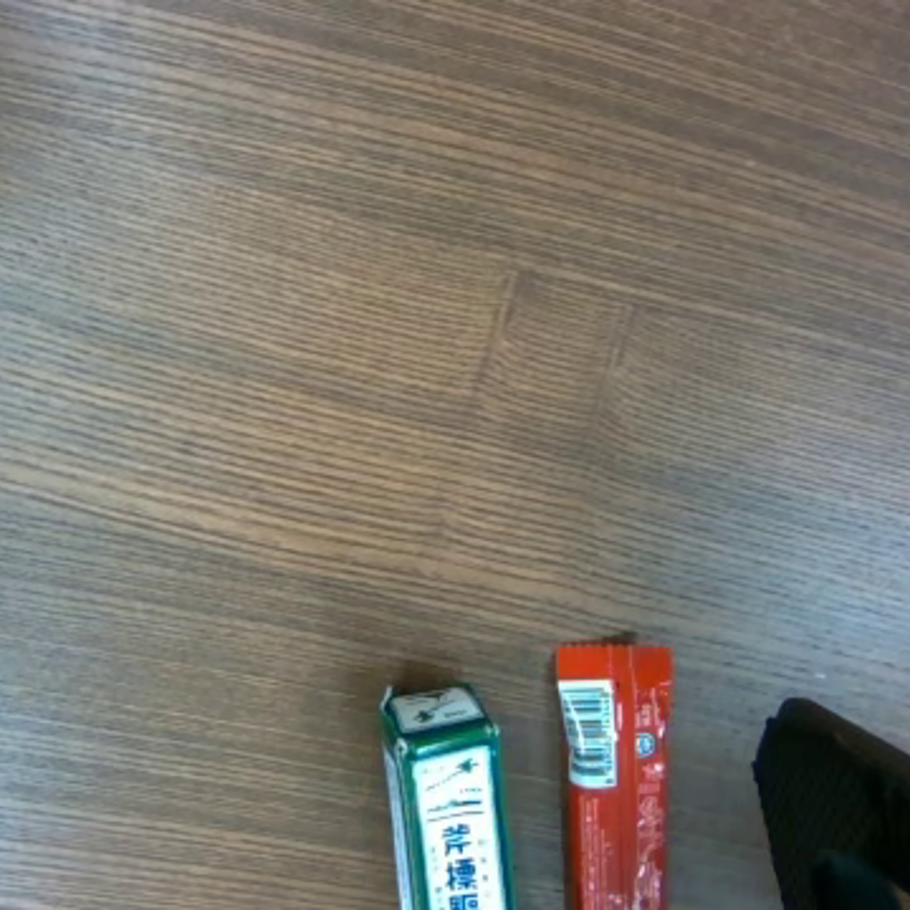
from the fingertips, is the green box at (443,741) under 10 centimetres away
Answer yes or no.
no
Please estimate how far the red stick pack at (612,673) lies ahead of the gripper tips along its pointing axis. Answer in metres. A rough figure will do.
Something like 0.12 metres.
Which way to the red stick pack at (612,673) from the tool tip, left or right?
For the red stick pack at (612,673), it's right.
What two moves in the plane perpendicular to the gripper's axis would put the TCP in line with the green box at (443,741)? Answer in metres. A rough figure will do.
In the gripper's own frame, pointing the fingers straight at the green box at (443,741) calls for a shift of 0.02 metres to the right and 0.09 metres down.
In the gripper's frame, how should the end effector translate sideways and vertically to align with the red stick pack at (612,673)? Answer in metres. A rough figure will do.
Shift 0.08 metres to the right and 0.10 metres down.
